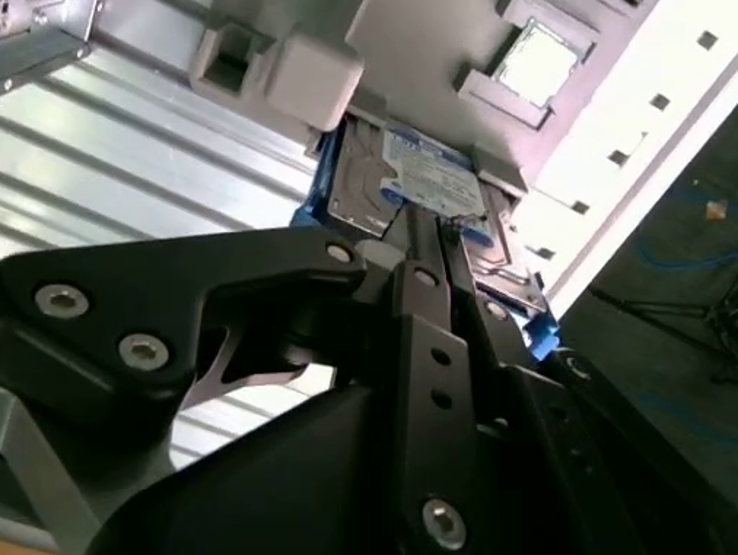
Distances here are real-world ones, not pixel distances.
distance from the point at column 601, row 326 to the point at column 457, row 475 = 56.5 inches
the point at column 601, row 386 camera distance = 4.5 inches
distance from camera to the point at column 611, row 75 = 13.1 inches
